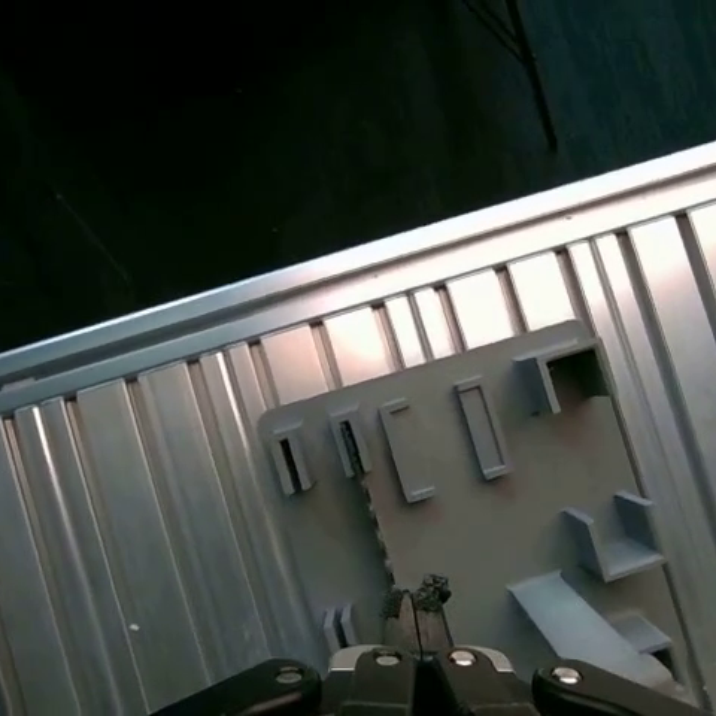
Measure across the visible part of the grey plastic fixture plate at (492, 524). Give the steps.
Real size ~ 20.1 cm
Edges: (308, 597), (642, 497)
Size in pixels = sqrt((642 - 308)**2 + (597 - 497)**2) = 349 px
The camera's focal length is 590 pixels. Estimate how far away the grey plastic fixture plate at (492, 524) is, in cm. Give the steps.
Depth = focal length * real size / size in pixels = 590 * 20.1 / 349 = 34.0 cm
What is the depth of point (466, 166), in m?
1.201
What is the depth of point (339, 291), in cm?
36.5
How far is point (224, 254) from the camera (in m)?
1.188
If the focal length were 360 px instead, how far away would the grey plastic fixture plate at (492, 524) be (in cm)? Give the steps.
Depth = focal length * real size / size in pixels = 360 * 20.1 / 349 = 20.7 cm
